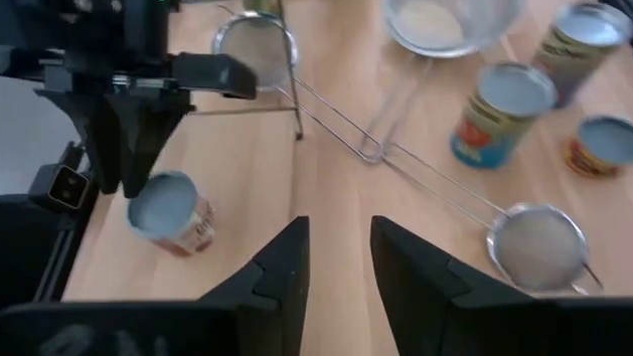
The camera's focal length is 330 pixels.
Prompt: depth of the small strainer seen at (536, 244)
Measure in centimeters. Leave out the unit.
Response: 29.9

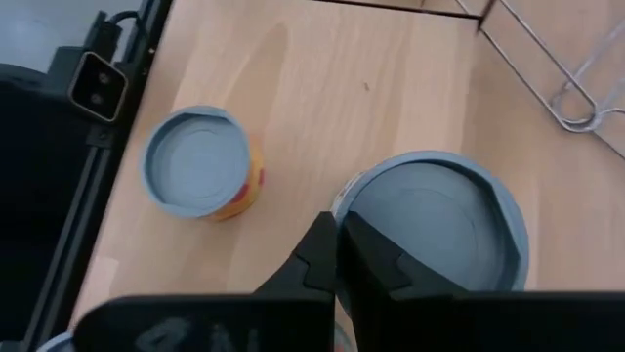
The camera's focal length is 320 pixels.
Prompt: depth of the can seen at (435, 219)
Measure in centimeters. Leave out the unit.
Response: 10.9

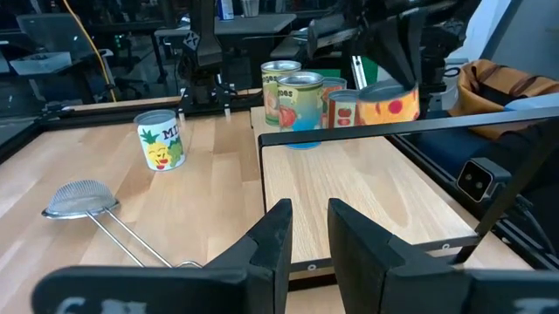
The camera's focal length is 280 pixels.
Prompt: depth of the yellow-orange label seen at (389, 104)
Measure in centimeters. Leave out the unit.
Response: 28.6

